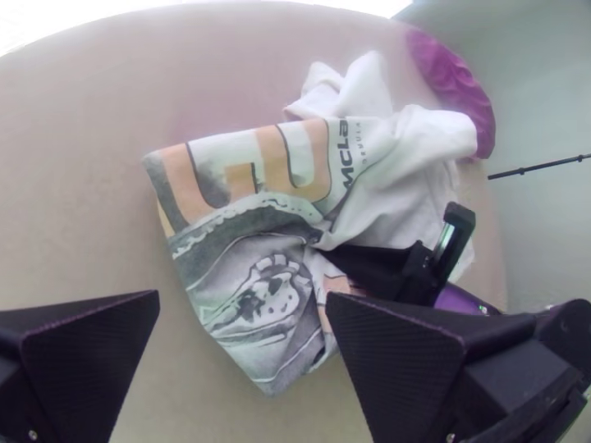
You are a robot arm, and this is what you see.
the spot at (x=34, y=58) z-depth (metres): 0.124
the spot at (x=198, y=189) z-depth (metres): 0.156
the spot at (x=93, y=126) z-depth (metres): 0.155
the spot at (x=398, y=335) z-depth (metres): 0.068
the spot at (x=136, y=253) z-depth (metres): 0.166
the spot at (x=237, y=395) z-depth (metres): 0.193
